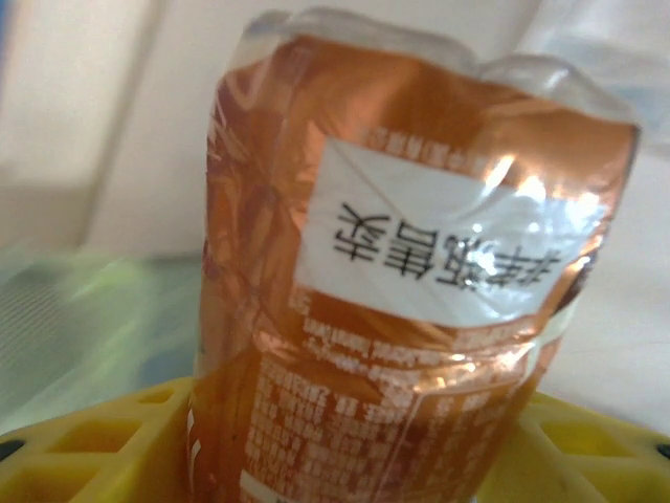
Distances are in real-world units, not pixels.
1. How much is the distance from point 102,47 to point 217,328?
about 22.1 inches
2. State how much farther from the camera point 102,47 is than point 601,363.
about 9.1 inches
3. What is the depth value of point 217,328?
about 2.6 inches
4. What's the camera depth reading for point 35,171?
about 21.3 inches
